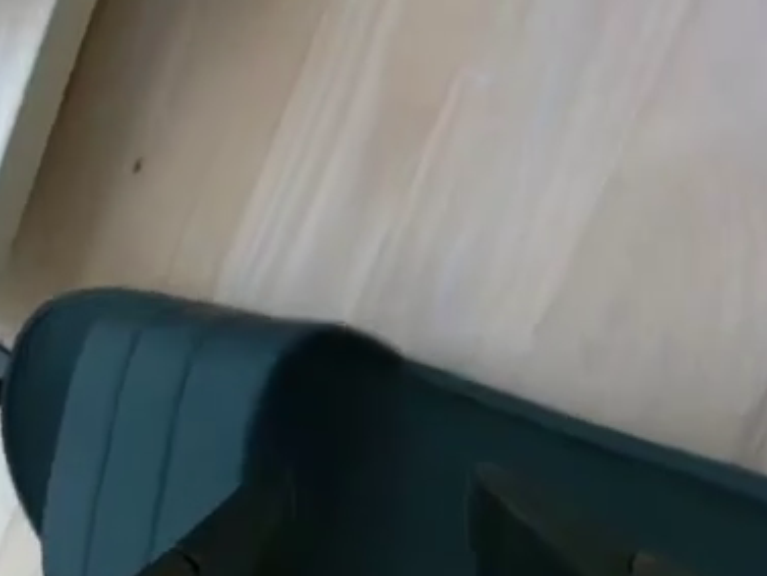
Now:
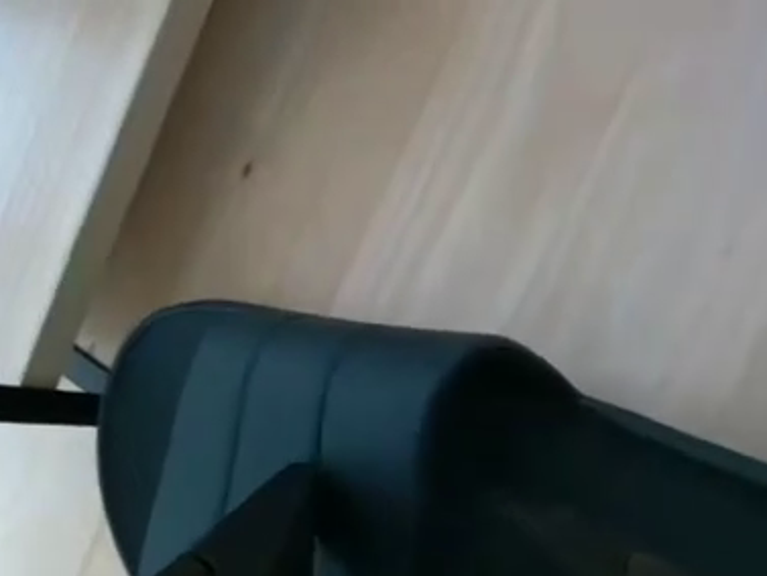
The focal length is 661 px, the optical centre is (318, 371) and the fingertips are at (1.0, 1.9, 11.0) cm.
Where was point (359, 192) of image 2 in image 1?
[235, 183]
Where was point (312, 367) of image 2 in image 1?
[178, 352]
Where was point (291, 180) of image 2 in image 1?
[177, 173]
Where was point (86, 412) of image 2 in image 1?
out of view
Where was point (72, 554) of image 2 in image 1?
out of view
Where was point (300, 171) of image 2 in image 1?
[184, 165]
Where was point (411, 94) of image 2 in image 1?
[277, 94]
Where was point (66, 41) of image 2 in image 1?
out of view
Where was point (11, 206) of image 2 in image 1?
out of view
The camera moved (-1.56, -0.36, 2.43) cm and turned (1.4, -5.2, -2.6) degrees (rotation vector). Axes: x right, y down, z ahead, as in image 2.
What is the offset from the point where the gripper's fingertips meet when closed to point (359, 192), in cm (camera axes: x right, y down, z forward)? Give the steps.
In image 1: (235, 183)
Lens distortion: small
Corrected for the turn = (235, 183) rotated by (-1.4, 5.2, 2.6) degrees = (304, 199)
Parallax in x = 304 − 359 = -55 px
Pixels from centre = 304 − 318 = -14 px
Depth = (focal length × move right − pixels from centre × move ahead) / parallax = (661 × (-1.56) − (-14) × 2.43) / (-55) = (-1031.16 − (-34.02)) / (-55) = -997.14 / (-55) = 18.1 cm
Right of the camera = (x − centre x) × depth / focal length = (359 − 318) × 18.1 / 661 = 1.1 cm
Down from the camera = (y − centre y) × depth / focal length = (192 − 371) × 18.1 / 661 = -4.9 cm
From the fingertips = (right, down, depth) − fingertips = (1.1, -4.9, 18.1) − (1.0, 1.9, 11.0) = (0.1, -6.8, 7.1) cm
Is that point where the fingertips would close? no
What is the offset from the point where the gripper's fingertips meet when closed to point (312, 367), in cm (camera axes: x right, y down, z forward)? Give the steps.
In image 1: (178, 352)
Lens distortion: small
Corrected for the turn = (178, 352) rotated by (-1.4, 5.2, 2.6) degrees = (240, 363)
Parallax in x = 240 − 312 = -72 px
Pixels from centre = 240 − 318 = -78 px
Depth = (focal length × move right − pixels from centre × move ahead) / parallax = (661 × (-1.56) − (-78) × 2.43) / (-72) = (-1031.16 − (-189.54)) / (-72) = -841.62 / (-72) = 11.7 cm
Right of the camera = (x − centre x) × depth / focal length = (312 − 318) × 11.7 / 661 = -0.1 cm
Down from the camera = (y − centre y) × depth / focal length = (367 − 371) × 11.7 / 661 = -0.1 cm
From the fingertips = (right, down, depth) − fingertips = (-0.1, -0.1, 11.7) − (1.0, 1.9, 11.0) = (-1.1, -2.0, 0.7) cm
Is that point where the fingertips would close? maybe
